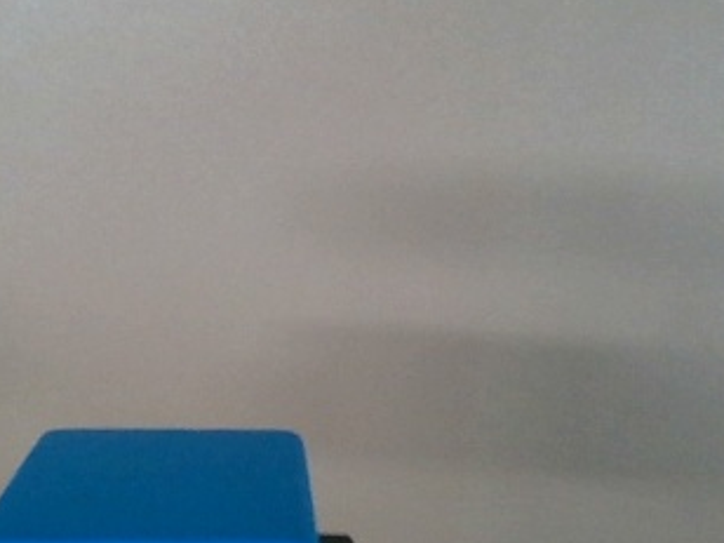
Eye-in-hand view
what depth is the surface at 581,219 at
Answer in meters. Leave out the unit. 0.376
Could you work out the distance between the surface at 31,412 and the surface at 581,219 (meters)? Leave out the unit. 0.244
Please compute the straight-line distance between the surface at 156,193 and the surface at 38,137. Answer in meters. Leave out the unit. 0.053
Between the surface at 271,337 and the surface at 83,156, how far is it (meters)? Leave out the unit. 0.108
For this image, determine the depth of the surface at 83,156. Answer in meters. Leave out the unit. 0.359
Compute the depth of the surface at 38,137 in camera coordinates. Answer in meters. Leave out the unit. 0.356
